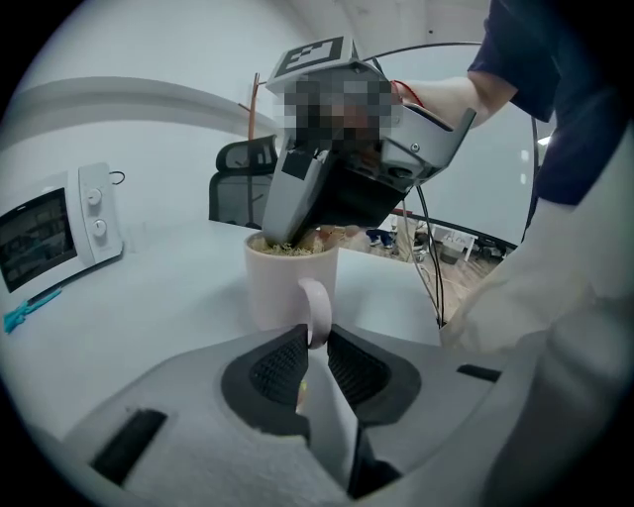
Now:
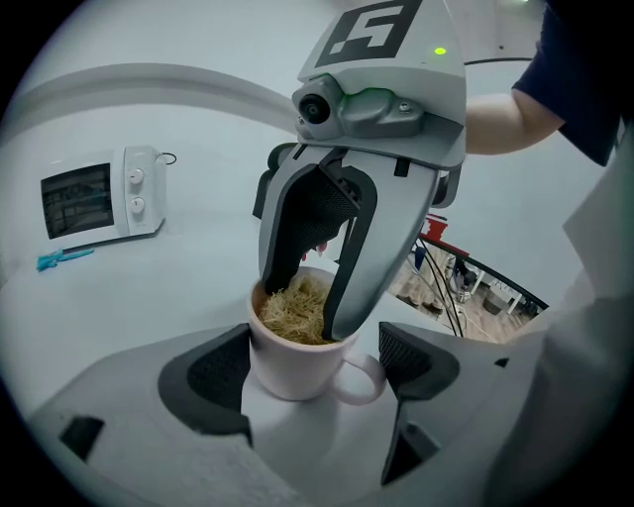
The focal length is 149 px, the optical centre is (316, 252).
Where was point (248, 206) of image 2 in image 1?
[201, 213]
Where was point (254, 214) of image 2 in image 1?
[211, 218]
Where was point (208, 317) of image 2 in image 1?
[209, 301]
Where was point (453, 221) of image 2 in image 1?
hidden
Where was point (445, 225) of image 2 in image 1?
hidden
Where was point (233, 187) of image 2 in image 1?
[181, 197]
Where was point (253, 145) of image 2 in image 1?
[194, 150]
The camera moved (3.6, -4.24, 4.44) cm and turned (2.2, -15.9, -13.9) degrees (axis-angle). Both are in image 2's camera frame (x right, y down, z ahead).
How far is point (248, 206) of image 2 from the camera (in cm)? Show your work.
Same point in image 1: (201, 213)
Lens distortion: too large to triangulate
Depth by eye ≈ 92.3 cm
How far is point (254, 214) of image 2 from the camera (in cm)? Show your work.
Same point in image 1: (211, 218)
Lens distortion: too large to triangulate
Depth by eye ≈ 74.7 cm
